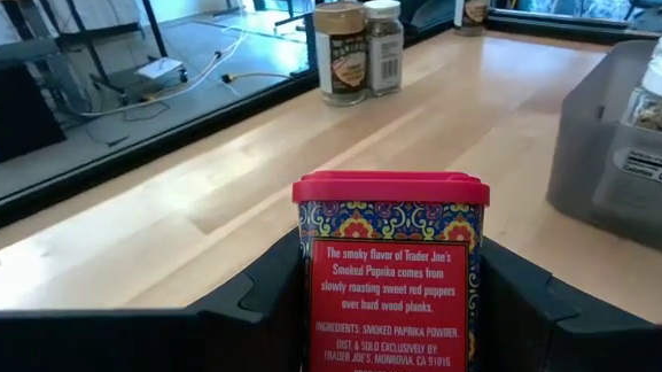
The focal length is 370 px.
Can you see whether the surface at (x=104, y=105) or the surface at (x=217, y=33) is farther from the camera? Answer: the surface at (x=217, y=33)
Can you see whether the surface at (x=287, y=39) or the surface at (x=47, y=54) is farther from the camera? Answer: the surface at (x=287, y=39)
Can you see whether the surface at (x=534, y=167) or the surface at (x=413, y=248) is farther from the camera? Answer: the surface at (x=534, y=167)
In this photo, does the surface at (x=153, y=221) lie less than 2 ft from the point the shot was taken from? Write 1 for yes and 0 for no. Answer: 1
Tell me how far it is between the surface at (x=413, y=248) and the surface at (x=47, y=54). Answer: 10.5 ft
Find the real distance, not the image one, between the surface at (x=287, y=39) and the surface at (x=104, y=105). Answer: 6.1 ft
